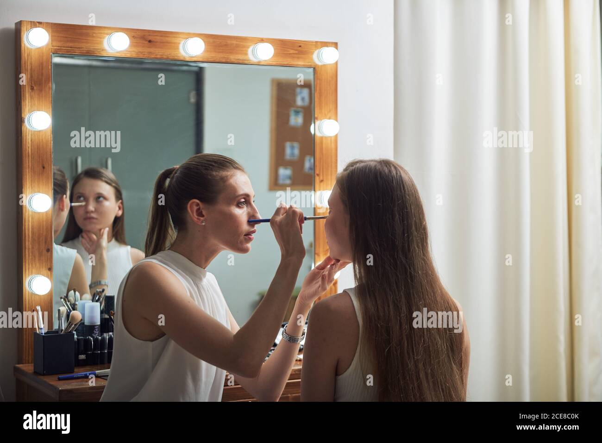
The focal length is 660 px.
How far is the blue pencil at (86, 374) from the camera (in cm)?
163.4
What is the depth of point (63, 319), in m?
1.739
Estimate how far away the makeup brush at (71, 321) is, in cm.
169.7
